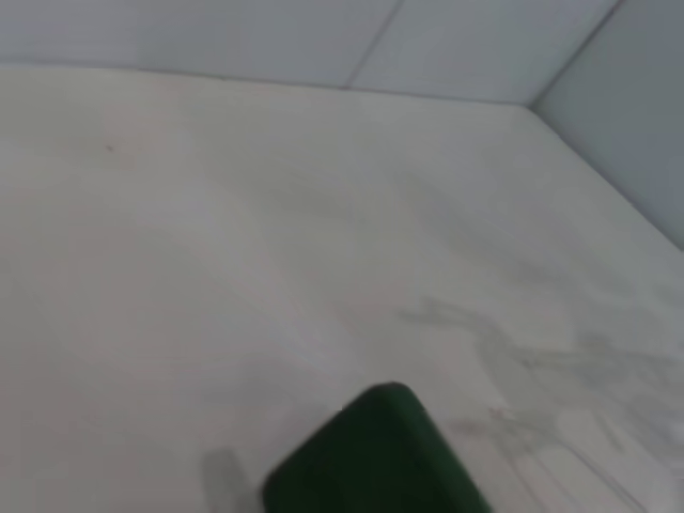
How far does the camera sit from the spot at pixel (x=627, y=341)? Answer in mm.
522 mm

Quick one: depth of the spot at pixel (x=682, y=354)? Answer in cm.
56.3 cm

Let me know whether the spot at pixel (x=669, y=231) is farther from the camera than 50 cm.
yes

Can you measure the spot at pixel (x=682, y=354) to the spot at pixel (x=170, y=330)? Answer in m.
0.464 m

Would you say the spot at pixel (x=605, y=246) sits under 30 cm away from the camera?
no

